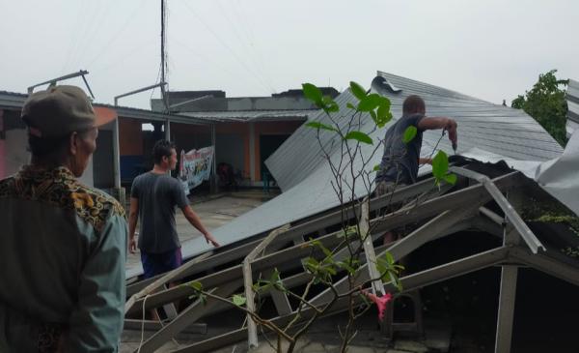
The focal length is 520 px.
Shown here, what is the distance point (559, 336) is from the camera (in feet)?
13.3

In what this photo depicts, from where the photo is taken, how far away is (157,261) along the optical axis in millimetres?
4227

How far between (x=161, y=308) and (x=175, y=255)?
3.30 feet

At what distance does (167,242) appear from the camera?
411 cm

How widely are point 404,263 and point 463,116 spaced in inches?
148

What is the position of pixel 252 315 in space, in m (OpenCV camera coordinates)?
(-0.13, 0.49, 1.85)

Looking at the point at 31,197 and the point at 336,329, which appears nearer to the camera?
the point at 31,197

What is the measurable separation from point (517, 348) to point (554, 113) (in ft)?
26.0

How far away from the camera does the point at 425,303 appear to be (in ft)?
15.3

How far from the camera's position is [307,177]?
746cm

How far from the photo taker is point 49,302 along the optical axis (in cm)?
141

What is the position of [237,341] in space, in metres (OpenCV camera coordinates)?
(-0.28, 0.90, 2.85)

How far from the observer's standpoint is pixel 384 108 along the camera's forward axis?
154 cm

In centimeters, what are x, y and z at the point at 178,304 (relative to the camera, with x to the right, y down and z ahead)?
(-102, 116, 480)

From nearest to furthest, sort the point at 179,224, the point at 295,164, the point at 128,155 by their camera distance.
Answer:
the point at 295,164
the point at 179,224
the point at 128,155

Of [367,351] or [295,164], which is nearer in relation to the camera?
[367,351]

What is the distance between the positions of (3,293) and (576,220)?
306 cm

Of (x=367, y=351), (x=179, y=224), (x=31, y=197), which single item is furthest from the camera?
(x=179, y=224)

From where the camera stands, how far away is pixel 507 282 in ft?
9.86

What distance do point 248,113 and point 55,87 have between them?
18642mm

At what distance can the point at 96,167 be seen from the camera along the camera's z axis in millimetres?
13719

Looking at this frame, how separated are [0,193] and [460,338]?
356cm
